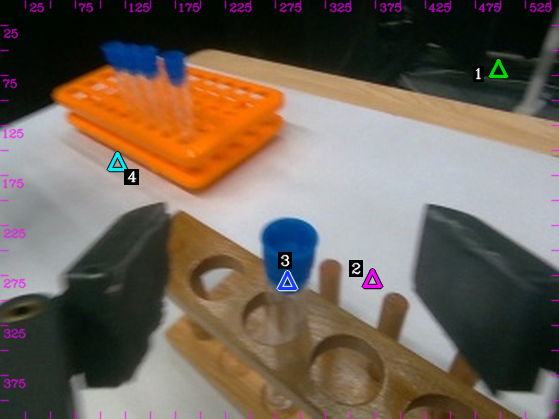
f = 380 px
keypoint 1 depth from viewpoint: 71.8 in.
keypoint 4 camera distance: 14.8 in.
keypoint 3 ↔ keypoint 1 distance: 82.7 in.
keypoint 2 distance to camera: 9.8 in.
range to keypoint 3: 4.4 in.
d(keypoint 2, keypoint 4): 10.8 in.
